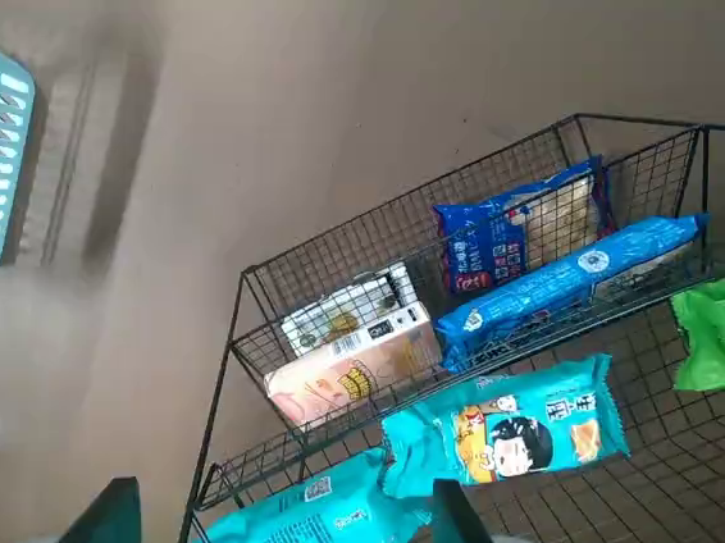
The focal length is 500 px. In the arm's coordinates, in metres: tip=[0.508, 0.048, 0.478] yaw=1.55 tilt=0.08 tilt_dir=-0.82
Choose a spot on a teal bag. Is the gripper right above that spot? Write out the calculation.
Teal bag: pixel (302, 525)
Spot straight below the gripper: (330, 295)
Offset right in the picture ≈ -0.004 m
Offset up in the picture ≈ -0.074 m
Picture right, in the arm's axes = (cos(yaw), sin(yaw)) = (cos(1.55), sin(1.55)) = (0.021, 1.000)
Picture up, in the arm's axes = (-sin(yaw), cos(yaw)) = (-1.000, 0.021)
Move = offset right × picture right + offset up × picture up = -0.004 × (0.021, 1.000) + (-0.074) × (-1.000, 0.021) = (0.074, -0.006) m
Target = tip + move = (0.508, 0.048) + (0.074, -0.006) = (0.582, 0.042) m
Length of the move = √(0.074² + (-0.006)²) = 0.074 m
Lined up (within 0.02 m)? 0.074 ≥ 0.02, so no
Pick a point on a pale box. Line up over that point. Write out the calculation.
Pale box: pixel (354, 354)
Spot straight below the gripper: (330, 295)
Offset right in the picture ≈ 0.025 m
Offset up in the picture ≈ -0.029 m
Picture right, in the arm's axes = (cos(yaw), sin(yaw)) = (cos(1.55), sin(1.55)) = (0.021, 1.000)
Picture up, in the arm's axes = (-sin(yaw), cos(yaw)) = (-1.000, 0.021)
Move = offset right × picture right + offset up × picture up = 0.025 × (0.021, 1.000) + (-0.029) × (-1.000, 0.021) = (0.030, 0.024) m
Target = tip + move = (0.508, 0.048) + (0.030, 0.024) = (0.538, 0.072) m
Length of the move = √(0.030² + 0.024²) = 0.038 m
Already lined up (within 0.02 m)? 0.038 ≥ 0.02, so no
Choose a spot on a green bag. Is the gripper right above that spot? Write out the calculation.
Green bag: pixel (701, 334)
Spot straight below the gripper: (330, 295)
Offset right in the picture ≈ 0.187 m
Offset up in the picture ≈ 0.027 m, ignoring height (the point only appears below the landing spot because of the viewpoint)
Picture right, in the arm's axes = (cos(yaw), sin(yaw)) = (cos(1.55), sin(1.55)) = (0.021, 1.000)
Picture up, in the arm's axes = (-sin(yaw), cos(yaw)) = (-1.000, 0.021)
Move = offset right × picture right + offset up × picture up = 0.187 × (0.021, 1.000) + 0.027 × (-1.000, 0.021) = (-0.023, 0.188) m
Target = tip + move = (0.508, 0.048) + (-0.023, 0.188) = (0.485, 0.236) m
Length of the move = √((-0.023)² + 0.188²) = 0.189 m
Lined up (within 0.02 m)? 0.189 ≥ 0.02, so no
